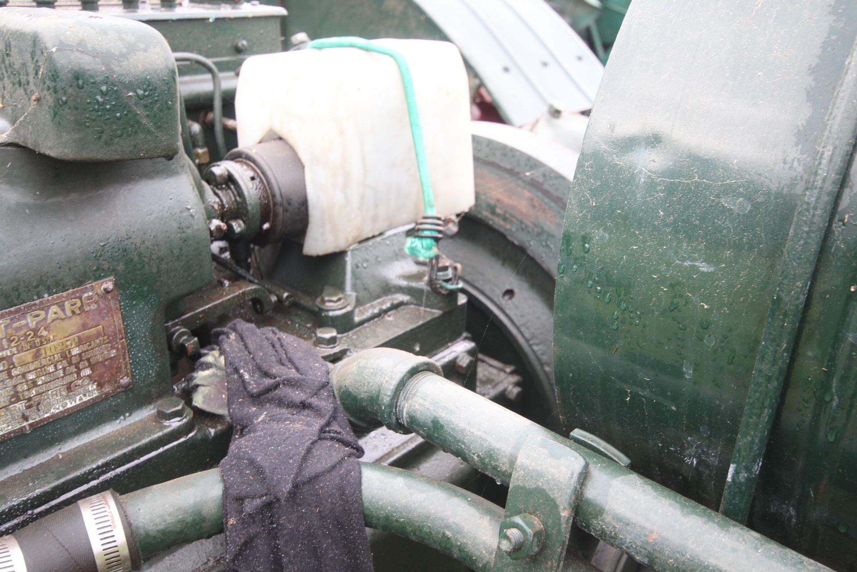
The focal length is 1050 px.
Which sits closer to the camera, the green elastic bungee cord or the green metal pipe seen at (176, 512), in this frame?

the green metal pipe

Which sits closer to the camera, the spot at (511, 368) or the white plastic container, in this frame?

the white plastic container

Which sits closer to the camera, the curved metal pipe seen at (214, 95) or the metal shaft coupling seen at (257, 194), in this frame?

the metal shaft coupling

